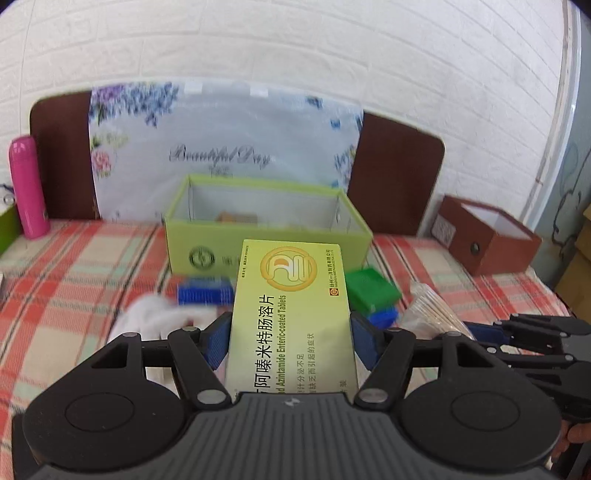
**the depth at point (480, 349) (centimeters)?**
approximately 7.7 cm

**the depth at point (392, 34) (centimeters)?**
approximately 37.0 cm

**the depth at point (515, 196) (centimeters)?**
approximately 64.3 cm

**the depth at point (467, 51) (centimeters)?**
approximately 39.0 cm

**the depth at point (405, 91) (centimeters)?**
approximately 44.0 cm

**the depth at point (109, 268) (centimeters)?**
approximately 34.2 cm

